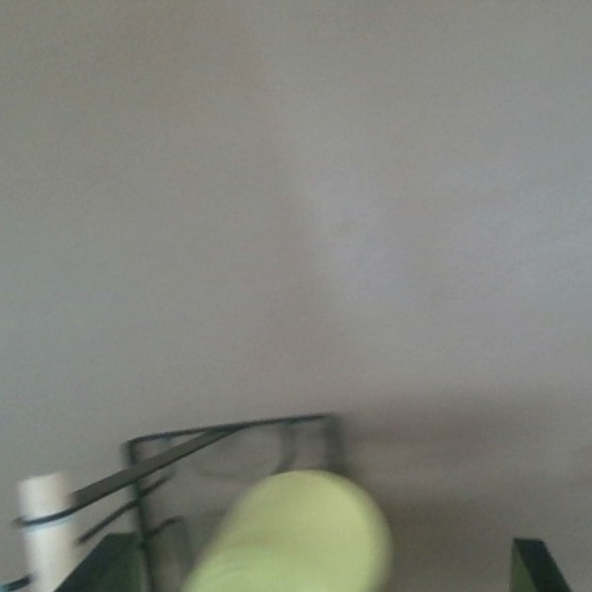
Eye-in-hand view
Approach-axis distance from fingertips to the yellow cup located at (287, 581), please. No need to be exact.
0.04 m
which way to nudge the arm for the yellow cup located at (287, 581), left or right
left
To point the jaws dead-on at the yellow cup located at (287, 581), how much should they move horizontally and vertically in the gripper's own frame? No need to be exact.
0.02 m to the left; 0.03 m down
